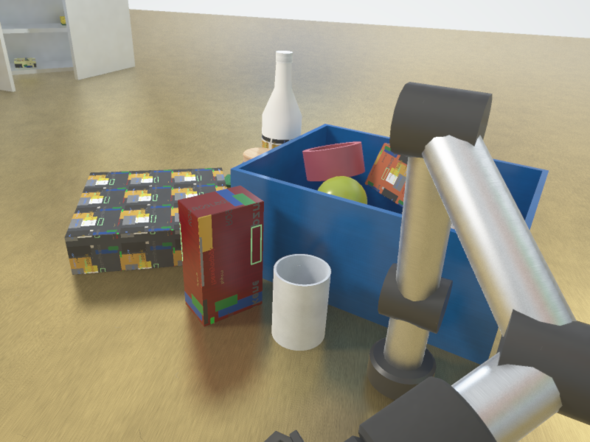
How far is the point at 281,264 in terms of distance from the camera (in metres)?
0.61

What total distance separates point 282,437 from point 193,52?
265.4cm

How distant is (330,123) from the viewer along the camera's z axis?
60.25 inches

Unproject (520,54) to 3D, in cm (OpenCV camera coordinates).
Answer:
(156.8, -116.3, 327.9)

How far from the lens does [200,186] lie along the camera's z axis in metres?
0.88

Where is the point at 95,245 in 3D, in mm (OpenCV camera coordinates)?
(-301, 37, 711)

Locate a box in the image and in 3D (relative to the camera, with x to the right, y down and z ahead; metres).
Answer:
[133,218], at (-0.258, -0.004, 0.755)

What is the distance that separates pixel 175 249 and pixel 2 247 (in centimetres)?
30.0

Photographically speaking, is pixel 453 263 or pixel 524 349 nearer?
pixel 524 349

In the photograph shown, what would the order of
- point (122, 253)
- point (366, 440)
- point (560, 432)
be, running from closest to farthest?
point (366, 440)
point (560, 432)
point (122, 253)

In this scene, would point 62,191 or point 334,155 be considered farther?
point 62,191

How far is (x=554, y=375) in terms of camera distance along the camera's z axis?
276 millimetres

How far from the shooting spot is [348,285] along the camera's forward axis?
65.8 centimetres

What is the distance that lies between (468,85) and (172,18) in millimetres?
3114

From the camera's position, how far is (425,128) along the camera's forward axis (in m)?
0.35

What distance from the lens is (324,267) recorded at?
0.60 metres

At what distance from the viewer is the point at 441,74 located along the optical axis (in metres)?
2.43

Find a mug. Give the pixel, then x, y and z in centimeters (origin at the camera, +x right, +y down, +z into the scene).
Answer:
(300, 301), at (0.7, 9.7, 56.7)

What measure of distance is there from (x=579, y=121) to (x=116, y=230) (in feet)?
5.51
